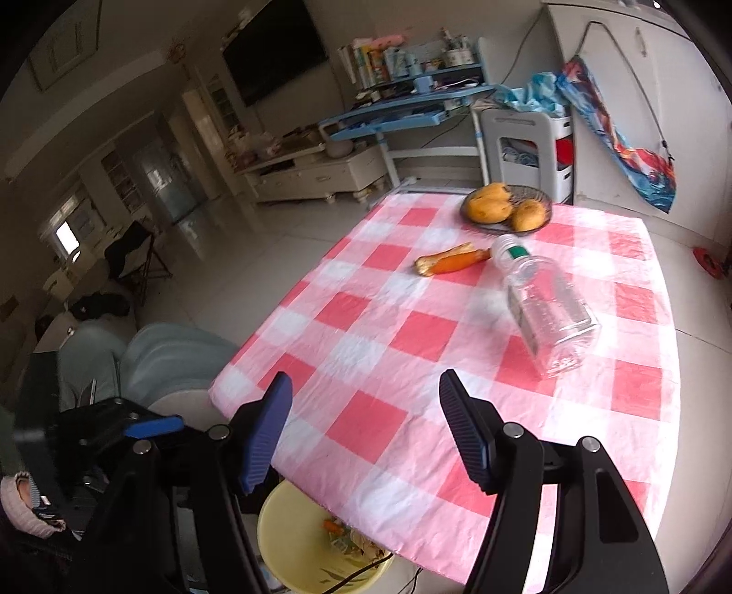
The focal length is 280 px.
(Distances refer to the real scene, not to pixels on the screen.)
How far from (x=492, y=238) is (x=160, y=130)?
5.210 m

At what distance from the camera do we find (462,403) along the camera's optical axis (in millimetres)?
89

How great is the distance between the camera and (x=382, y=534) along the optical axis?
6.10 inches

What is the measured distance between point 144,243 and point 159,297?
2.185ft

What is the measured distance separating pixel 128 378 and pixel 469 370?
0.711 metres

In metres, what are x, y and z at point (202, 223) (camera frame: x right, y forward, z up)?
(-2.151, 3.147, 1.097)

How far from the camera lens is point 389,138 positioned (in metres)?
1.511

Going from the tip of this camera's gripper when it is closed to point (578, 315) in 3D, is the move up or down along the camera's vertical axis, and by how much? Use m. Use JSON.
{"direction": "up", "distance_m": 0.030}

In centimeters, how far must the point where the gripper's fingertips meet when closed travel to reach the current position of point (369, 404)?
12.6

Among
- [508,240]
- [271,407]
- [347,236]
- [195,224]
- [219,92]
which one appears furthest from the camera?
[195,224]

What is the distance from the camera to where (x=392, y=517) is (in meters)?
0.163

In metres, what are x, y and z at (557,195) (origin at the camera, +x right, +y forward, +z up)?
(0.808, 0.918, 0.471)

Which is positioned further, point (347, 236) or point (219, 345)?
point (219, 345)

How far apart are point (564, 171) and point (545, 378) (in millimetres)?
1121

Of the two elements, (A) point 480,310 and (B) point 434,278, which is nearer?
(A) point 480,310

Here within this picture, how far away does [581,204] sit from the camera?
0.923 m

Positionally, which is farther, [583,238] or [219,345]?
[219,345]

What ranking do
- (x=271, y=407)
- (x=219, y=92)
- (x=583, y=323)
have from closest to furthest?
(x=271, y=407), (x=583, y=323), (x=219, y=92)

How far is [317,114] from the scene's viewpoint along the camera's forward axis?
1.739 meters

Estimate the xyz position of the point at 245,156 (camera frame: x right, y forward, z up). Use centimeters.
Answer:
(-113.4, 220.6, 141.8)

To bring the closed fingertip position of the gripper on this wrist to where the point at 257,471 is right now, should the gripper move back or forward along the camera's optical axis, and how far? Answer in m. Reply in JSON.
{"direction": "back", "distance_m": 0.060}

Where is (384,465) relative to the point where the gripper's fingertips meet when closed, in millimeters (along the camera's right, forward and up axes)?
(14, 69, -89)

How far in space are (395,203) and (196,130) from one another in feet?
13.764

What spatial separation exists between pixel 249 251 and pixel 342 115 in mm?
1095

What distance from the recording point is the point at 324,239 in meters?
1.486

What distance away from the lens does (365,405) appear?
0.800 feet

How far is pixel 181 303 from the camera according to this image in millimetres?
1651
